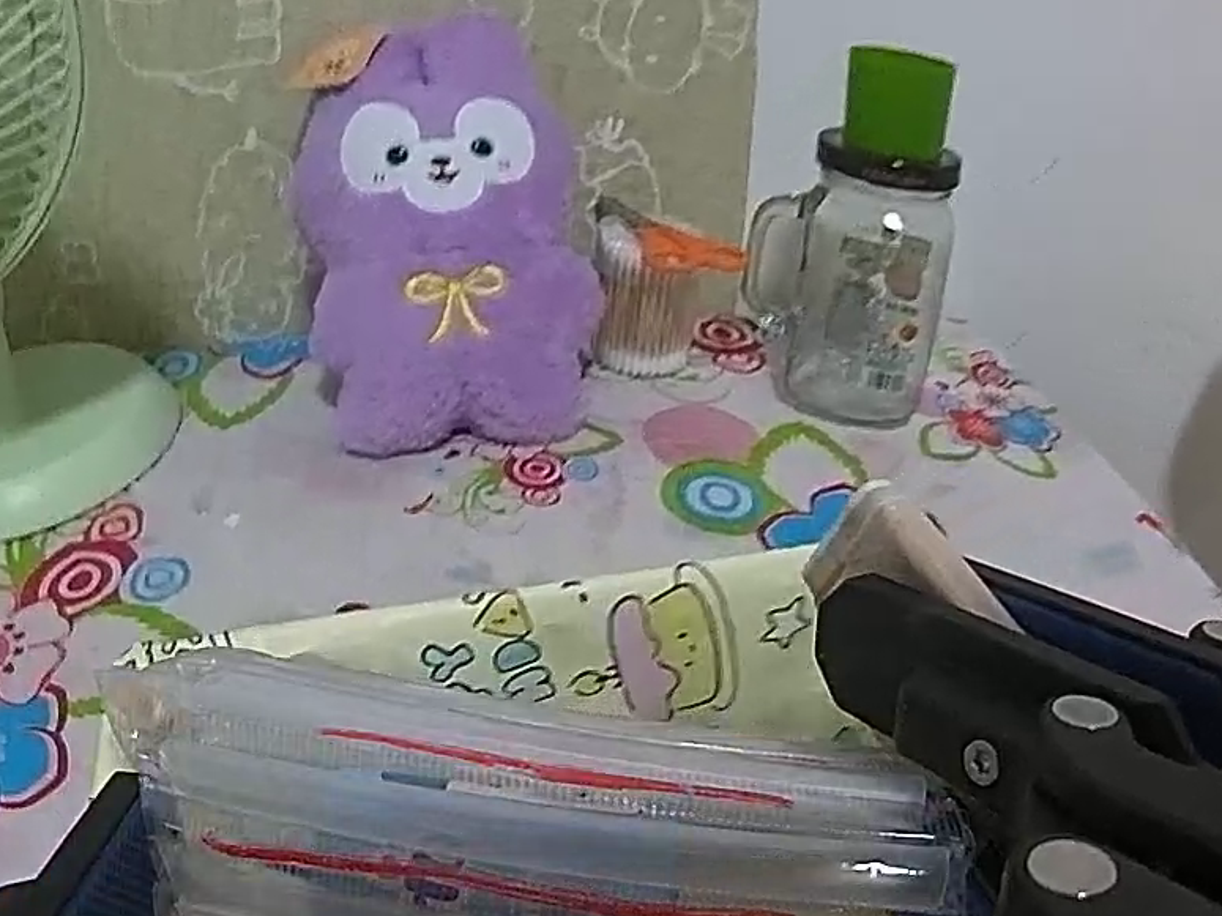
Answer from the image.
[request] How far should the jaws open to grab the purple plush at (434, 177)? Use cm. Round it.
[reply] around 12 cm
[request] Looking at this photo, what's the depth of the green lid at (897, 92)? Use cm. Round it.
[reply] around 39 cm
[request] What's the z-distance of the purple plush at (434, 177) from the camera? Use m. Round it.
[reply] around 0.42 m
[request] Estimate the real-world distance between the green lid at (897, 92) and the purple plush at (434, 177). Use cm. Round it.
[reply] around 22 cm
